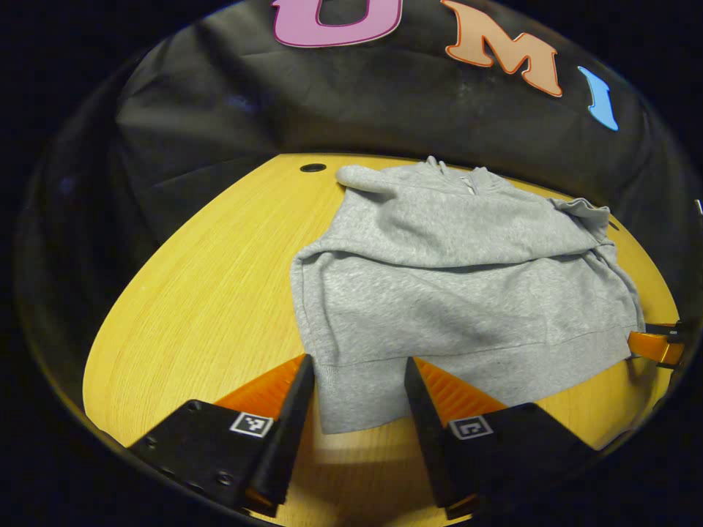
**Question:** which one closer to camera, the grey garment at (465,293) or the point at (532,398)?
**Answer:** Closer: the point at (532,398)

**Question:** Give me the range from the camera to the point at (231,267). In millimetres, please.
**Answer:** Looks like 222 mm.

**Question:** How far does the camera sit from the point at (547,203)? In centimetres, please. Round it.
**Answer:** Roughly 26 cm.

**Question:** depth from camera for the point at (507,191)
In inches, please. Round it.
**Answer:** Roughly 13 in from the viewpoint.

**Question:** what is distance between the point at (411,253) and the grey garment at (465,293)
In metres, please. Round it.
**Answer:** Around 0.06 m, point to point.

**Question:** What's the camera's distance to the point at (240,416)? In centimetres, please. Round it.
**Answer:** The depth is 6 cm.

